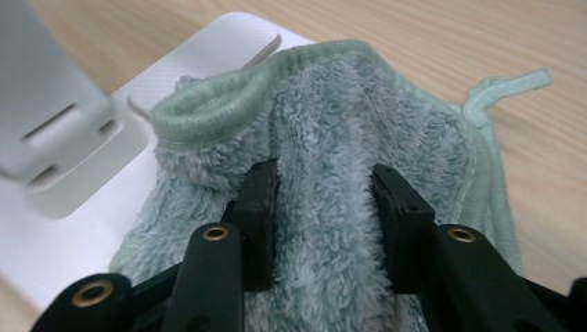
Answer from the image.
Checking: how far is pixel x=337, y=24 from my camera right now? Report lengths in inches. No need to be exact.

Approximately 8 in

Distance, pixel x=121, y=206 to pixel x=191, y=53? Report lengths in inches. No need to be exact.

Approximately 4 in

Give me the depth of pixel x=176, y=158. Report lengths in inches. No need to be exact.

Approximately 4 in

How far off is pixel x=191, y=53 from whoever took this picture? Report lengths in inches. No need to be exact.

Approximately 8 in

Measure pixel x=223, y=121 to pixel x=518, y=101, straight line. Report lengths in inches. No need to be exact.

Approximately 7 in

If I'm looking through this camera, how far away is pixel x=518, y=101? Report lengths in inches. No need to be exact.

Approximately 7 in

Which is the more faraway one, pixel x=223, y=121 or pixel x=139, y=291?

Pixel x=223, y=121

